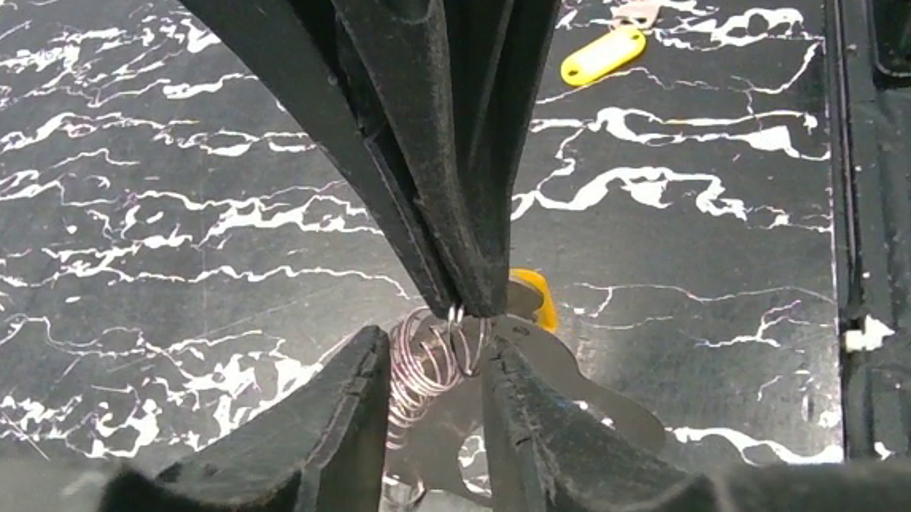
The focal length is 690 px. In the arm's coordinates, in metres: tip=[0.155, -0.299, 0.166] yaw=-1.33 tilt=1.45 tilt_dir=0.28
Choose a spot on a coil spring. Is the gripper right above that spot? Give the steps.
Coil spring: pixel (430, 366)
Where the gripper would land: (441, 354)
Error right in the picture: about -0.003 m
Error up in the picture: about -0.001 m
Picture right, in the arm's axes = (cos(yaw), sin(yaw)) = (cos(-1.33), sin(-1.33)) = (0.238, -0.971)
Picture up, in the arm's axes = (-sin(yaw), cos(yaw)) = (0.971, 0.238)
Move = error right * picture right + error up * picture up = -0.003 * (0.238, -0.971) + (-0.001) * (0.971, 0.238) = (-0.002, 0.003) m
Target = tip + move = (0.155, -0.299) + (-0.002, 0.003) = (0.153, -0.296) m
Length of the move = sqrt((-0.002)^2 + 0.003^2) = 0.004 m
Lined up (within 0.02 m)? 0.004 < 0.02, so yes
